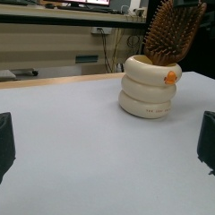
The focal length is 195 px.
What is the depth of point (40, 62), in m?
1.50
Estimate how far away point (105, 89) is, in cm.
46.8
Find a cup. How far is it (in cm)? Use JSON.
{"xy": [148, 88], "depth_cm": 33.3}
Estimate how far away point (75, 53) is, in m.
1.59
